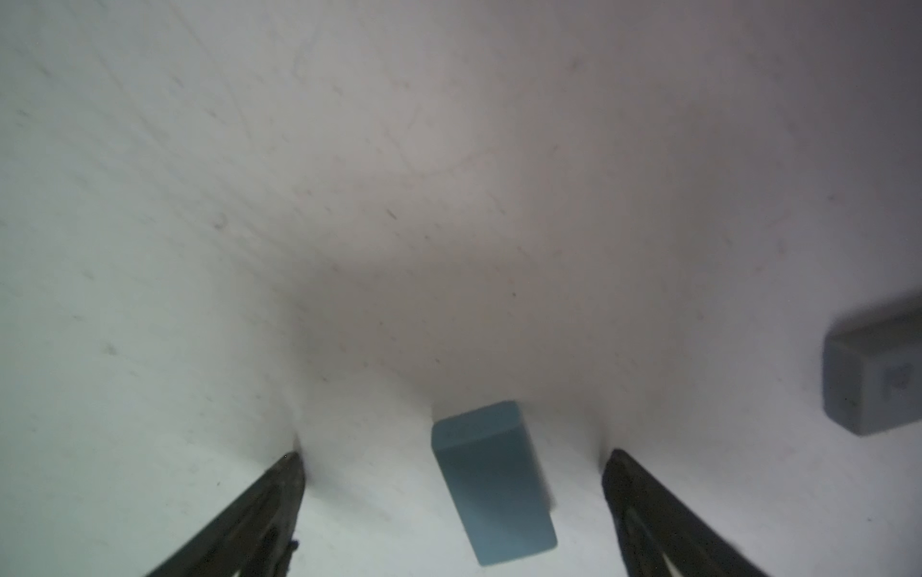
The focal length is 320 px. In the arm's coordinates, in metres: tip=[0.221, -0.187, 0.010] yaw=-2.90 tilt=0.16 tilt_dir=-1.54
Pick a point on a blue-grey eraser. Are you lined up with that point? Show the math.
Blue-grey eraser: pixel (490, 490)
Where the gripper would land: (456, 467)
Error right in the image: about 0.009 m
Error up in the image: about -0.001 m
Image right, in the arm's axes = (cos(yaw), sin(yaw)) = (cos(-2.90), sin(-2.90)) = (-0.971, -0.239)
Image up, in the arm's axes = (-sin(yaw), cos(yaw)) = (0.239, -0.971)
Move = error right * image right + error up * image up = 0.009 * (-0.971, -0.239) + (-0.001) * (0.239, -0.971) = (-0.009, -0.001) m
New position = tip + move = (0.221, -0.187) + (-0.009, -0.001) = (0.212, -0.188) m
Length of the move = sqrt((-0.009)^2 + (-0.001)^2) = 0.009 m
Lined up (within 0.02 m)? 0.009 < 0.02, so yes
